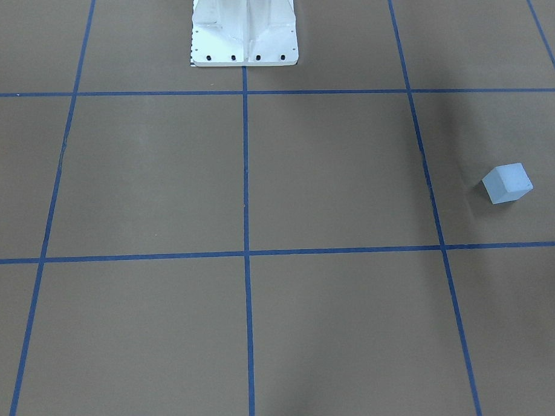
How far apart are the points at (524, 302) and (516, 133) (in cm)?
40.5
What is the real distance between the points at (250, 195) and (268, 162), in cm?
8.9
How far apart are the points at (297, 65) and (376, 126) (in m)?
0.253
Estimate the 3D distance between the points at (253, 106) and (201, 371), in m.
0.581
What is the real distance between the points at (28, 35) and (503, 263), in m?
1.221
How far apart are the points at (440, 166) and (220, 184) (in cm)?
49.3
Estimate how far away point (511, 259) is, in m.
0.853
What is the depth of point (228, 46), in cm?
103.6
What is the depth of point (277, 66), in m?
1.030
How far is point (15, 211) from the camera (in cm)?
84.6
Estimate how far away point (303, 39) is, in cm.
107.1
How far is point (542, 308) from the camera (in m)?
0.815
